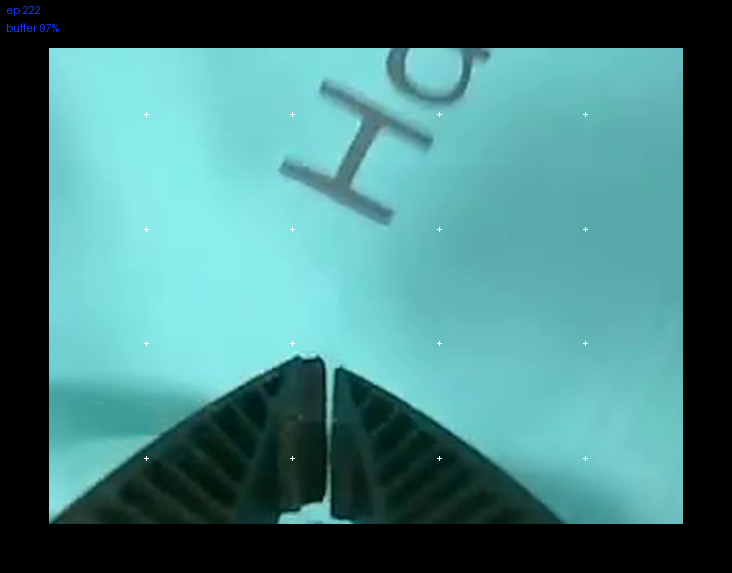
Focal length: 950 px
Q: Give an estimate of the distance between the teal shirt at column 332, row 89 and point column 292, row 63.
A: 0.3 inches
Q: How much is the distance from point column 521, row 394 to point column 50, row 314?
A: 3.1 inches
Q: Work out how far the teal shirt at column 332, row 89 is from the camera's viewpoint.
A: 5.8 inches
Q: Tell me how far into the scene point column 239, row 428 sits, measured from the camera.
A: 4.7 inches
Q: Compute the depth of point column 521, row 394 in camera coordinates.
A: 6.4 inches
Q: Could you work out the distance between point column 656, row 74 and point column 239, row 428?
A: 3.4 inches
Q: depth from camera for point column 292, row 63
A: 5.7 inches
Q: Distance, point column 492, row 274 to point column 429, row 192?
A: 0.7 inches
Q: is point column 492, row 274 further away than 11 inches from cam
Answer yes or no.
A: No
